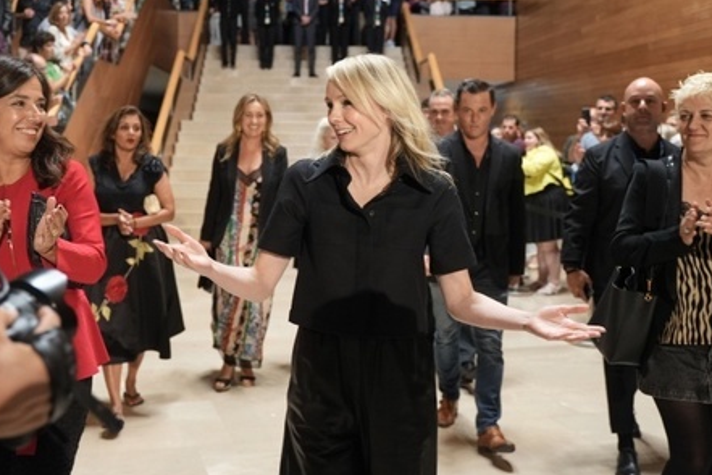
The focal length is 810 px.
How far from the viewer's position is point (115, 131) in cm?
426

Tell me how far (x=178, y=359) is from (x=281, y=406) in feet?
3.76

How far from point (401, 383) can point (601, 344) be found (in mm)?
911

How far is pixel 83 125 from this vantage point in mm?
8807

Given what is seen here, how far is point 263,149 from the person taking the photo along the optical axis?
15.8ft

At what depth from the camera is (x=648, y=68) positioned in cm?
940

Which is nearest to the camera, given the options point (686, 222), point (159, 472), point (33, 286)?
point (33, 286)

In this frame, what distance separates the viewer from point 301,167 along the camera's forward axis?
2131mm

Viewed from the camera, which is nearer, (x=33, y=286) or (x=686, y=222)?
(x=33, y=286)

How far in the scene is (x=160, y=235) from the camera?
16.3ft

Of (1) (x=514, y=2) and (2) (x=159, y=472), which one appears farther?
(1) (x=514, y=2)

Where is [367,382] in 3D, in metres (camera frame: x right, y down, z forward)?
(0.03, 0.35, 2.02)

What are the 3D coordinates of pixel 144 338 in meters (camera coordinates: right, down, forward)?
(-1.15, 0.54, 4.38)

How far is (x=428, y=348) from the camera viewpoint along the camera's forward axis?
6.93 ft

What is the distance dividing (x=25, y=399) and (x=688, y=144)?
7.43ft

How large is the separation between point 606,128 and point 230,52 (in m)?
8.38

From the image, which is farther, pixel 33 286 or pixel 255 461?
pixel 255 461

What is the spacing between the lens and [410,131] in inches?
82.9

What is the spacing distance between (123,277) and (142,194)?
45 cm

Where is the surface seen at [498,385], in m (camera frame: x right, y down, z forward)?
(0.68, 0.71, 3.99)

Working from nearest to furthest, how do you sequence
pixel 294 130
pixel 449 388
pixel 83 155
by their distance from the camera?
pixel 449 388
pixel 83 155
pixel 294 130

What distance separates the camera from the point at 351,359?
203cm

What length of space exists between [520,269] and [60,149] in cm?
260
